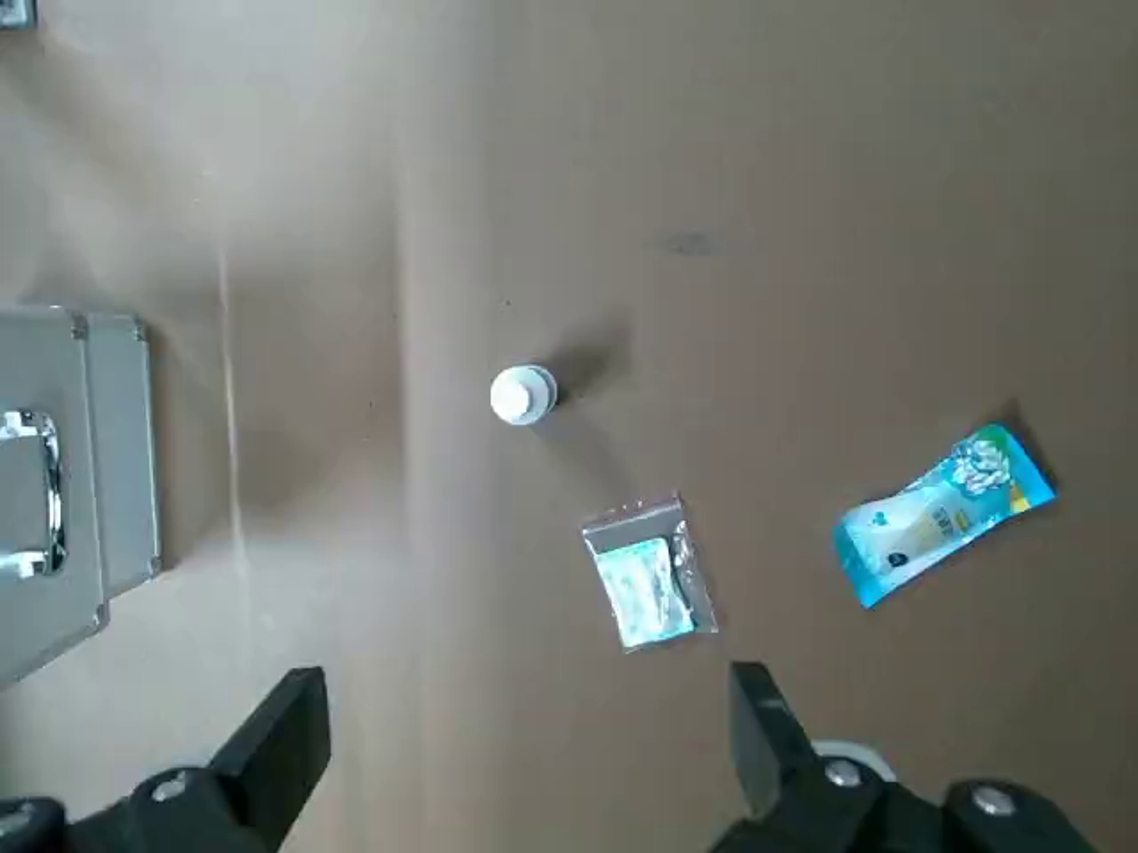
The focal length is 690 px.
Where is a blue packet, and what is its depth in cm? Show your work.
Location: (895, 537)
Edges: (842, 566), (1029, 457)
Apparent size = √((1029 - 842)² + (566 - 457)²) = 216 px
Real size ≈ 17.0 cm
Distance = focal length × real size / apparent size = 690 × 17.0 / 216 = 54.3 cm
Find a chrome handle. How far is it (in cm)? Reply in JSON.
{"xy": [22, 425], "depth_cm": 50.0}
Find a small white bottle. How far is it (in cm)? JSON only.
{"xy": [523, 391], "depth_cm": 50.2}
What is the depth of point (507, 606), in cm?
62.3
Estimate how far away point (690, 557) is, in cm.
59.6
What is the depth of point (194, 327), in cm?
62.8
